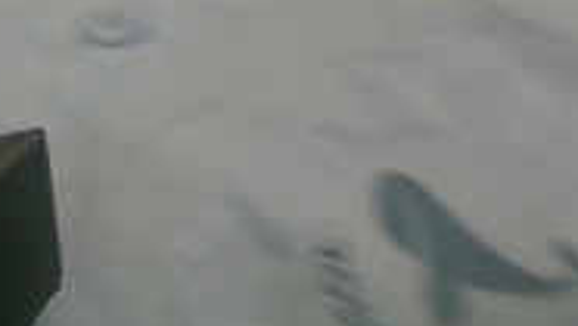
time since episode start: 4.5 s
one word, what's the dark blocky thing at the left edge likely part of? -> Gripper
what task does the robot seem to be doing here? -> It seems to be handling or moving in close over a pale printed cloth, though the exact task isn't clear.
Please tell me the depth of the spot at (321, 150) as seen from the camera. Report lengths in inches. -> 6
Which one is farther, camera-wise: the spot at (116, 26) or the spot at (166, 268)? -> spot at (116, 26)
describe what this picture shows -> A blurry close-up of a pale, fabric-like surface with grey-green curved markings at the lower right, a small round spot at the top left, and a dark blocky shape at the left edge.
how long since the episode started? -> It has been 4.5 s since the episode started.
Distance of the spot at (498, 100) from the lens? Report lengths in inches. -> 6
